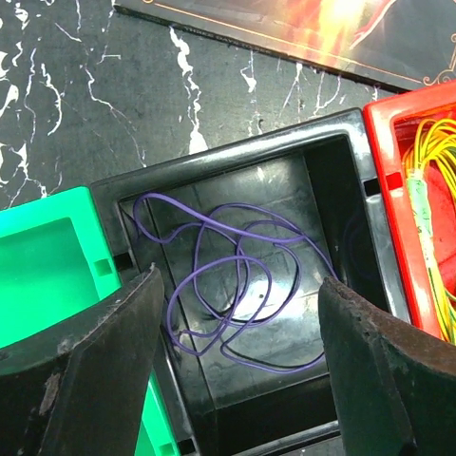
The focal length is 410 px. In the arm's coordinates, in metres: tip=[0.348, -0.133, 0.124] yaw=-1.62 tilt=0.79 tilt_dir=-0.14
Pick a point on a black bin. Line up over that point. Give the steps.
Black bin: at (246, 410)
Spot straight below the gripper: (223, 244)
Gap right in the picture: about 0.013 m
Gap up in the picture: about -0.103 m
Picture right, in the arm's axes = (cos(yaw), sin(yaw)) = (cos(-1.62), sin(-1.62)) = (-0.049, -0.999)
Picture up, in the arm's axes = (-sin(yaw), cos(yaw)) = (0.999, -0.049)
Move = gap right * picture right + gap up * picture up = 0.013 * (-0.049, -0.999) + (-0.103) * (0.999, -0.049) = (-0.104, -0.008) m
Target = tip + move = (0.348, -0.133) + (-0.104, -0.008) = (0.244, -0.141) m
Distance to move = sqrt((-0.104)^2 + (-0.008)^2) = 0.104 m
Already lined up (within 0.02 m)? 0.104 >= 0.02, so no
